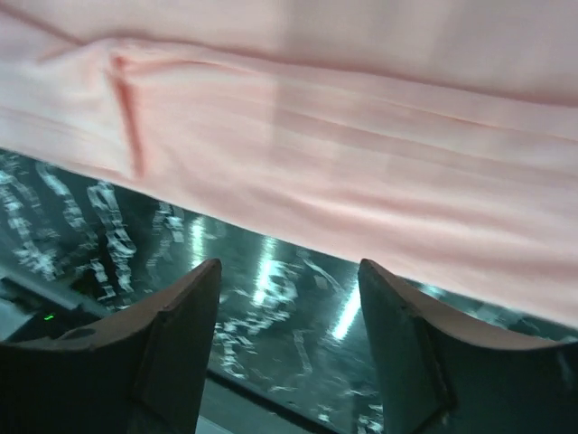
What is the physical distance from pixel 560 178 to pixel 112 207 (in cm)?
30.4

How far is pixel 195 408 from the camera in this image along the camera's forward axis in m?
0.113

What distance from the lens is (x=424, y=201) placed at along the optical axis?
17.9cm

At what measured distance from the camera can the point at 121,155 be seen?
233 mm

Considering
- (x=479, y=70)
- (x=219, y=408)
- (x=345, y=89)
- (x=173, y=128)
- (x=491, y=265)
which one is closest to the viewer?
(x=479, y=70)

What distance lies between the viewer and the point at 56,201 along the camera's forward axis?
325mm

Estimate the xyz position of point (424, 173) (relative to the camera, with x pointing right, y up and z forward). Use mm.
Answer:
(64, 23, 170)

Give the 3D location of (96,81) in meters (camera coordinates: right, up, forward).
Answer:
(-0.116, 0.082, 0.206)

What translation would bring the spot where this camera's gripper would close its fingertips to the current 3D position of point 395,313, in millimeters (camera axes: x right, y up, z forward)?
(31, -7, -50)

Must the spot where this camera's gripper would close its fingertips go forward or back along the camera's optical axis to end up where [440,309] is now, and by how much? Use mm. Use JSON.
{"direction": "back", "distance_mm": 58}

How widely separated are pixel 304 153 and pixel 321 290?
110 millimetres

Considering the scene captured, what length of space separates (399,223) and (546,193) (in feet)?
0.221

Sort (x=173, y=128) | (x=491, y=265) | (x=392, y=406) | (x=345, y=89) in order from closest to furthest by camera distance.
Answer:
(x=392, y=406) → (x=345, y=89) → (x=491, y=265) → (x=173, y=128)

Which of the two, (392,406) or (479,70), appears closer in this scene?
(392,406)

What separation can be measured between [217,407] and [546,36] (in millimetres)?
502

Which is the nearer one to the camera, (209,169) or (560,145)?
(560,145)

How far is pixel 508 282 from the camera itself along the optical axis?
19.1 centimetres

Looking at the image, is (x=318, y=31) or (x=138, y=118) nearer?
(x=318, y=31)

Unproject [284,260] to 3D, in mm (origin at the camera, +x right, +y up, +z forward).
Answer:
(-6, -28, 253)

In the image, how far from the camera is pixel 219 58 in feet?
0.578

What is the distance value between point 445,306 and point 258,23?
0.144 meters

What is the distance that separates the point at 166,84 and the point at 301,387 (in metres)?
0.298

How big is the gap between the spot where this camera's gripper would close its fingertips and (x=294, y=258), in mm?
98

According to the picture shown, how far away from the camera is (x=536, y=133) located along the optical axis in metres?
0.144

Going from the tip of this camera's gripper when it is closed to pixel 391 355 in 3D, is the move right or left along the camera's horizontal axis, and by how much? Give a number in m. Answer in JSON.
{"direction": "right", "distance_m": 0.031}

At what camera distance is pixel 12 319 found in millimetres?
461

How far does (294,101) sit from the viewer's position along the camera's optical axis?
0.572 feet
